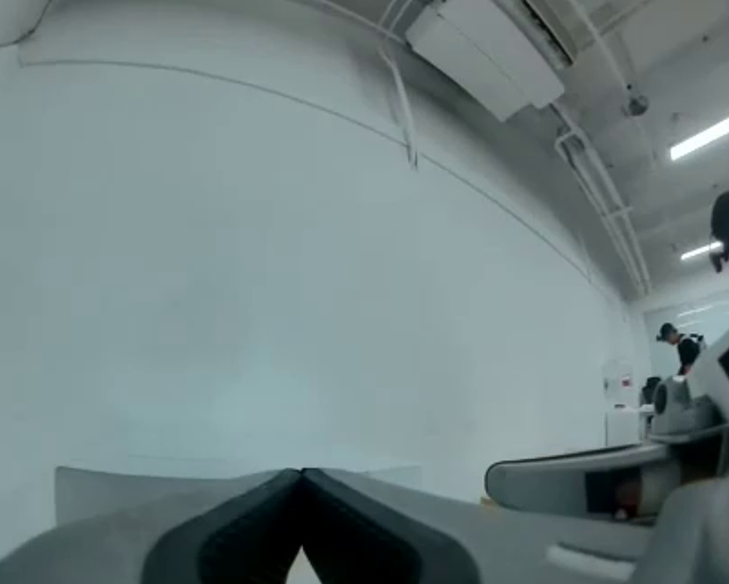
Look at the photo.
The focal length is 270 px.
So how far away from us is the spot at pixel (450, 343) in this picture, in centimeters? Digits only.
92.7
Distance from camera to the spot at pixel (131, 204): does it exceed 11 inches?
Yes.
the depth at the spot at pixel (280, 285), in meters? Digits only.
0.652
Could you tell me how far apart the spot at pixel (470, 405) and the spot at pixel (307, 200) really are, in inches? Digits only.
33.7
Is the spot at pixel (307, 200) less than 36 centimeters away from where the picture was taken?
No.
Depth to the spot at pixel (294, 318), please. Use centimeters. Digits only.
64.4
